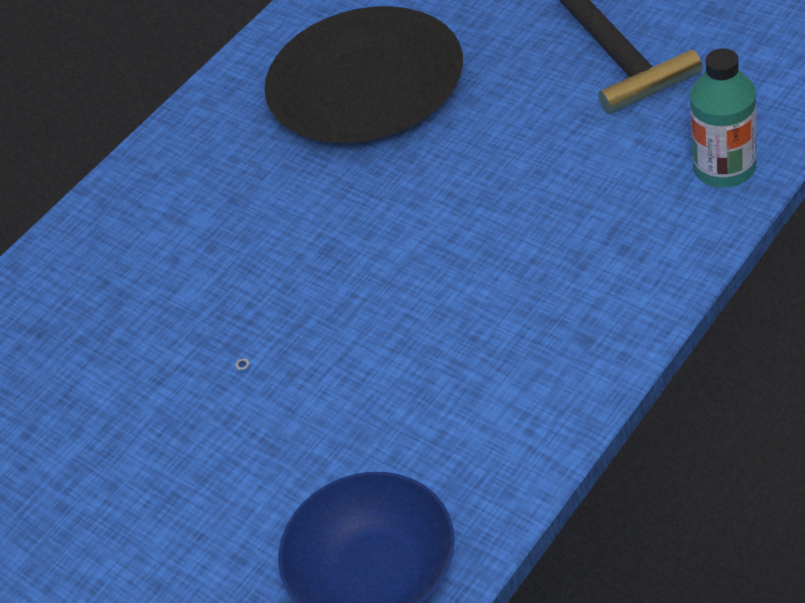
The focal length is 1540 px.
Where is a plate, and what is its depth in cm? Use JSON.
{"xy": [363, 74], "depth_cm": 171.6}
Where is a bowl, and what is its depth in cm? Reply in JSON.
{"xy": [367, 542], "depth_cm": 131.9}
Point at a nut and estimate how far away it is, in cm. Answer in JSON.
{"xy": [243, 363], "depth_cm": 147.5}
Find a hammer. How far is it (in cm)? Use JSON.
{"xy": [630, 60], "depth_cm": 162.4}
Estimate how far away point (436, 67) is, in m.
1.69
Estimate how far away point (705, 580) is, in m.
2.25
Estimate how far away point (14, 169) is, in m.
3.12
